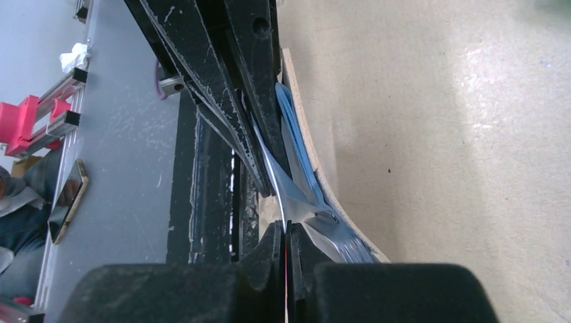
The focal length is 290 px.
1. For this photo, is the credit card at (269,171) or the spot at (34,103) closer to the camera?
The credit card at (269,171).
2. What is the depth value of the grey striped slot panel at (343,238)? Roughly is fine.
137 millimeters.
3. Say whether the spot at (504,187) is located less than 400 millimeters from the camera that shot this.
Yep.
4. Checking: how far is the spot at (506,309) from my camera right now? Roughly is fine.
167 millimeters.
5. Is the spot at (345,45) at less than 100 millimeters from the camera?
Nope.
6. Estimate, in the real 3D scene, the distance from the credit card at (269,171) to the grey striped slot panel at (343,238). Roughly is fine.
48 millimeters.
